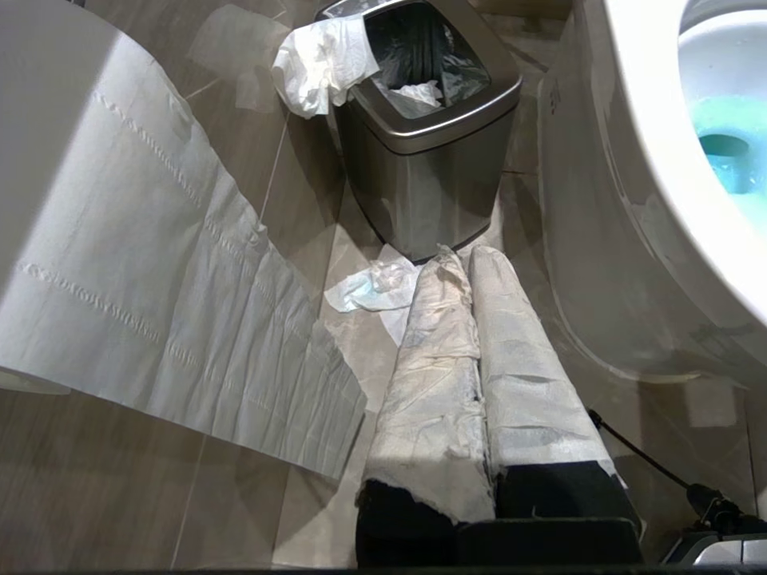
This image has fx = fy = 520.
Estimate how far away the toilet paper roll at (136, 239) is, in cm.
17.5
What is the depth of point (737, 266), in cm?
33.7
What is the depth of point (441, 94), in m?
0.720
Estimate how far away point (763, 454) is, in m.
0.748
